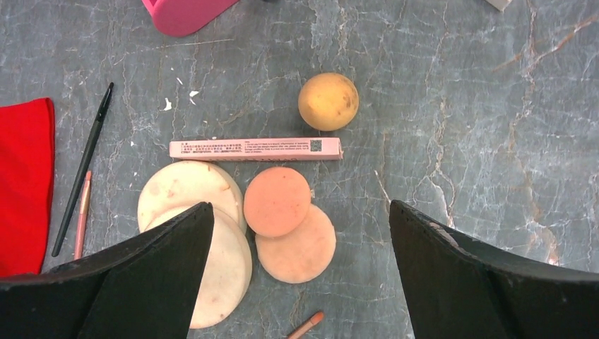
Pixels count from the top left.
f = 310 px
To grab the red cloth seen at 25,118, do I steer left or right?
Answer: left
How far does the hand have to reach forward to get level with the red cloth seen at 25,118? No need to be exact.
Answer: Roughly 14 centimeters ahead of the tips.
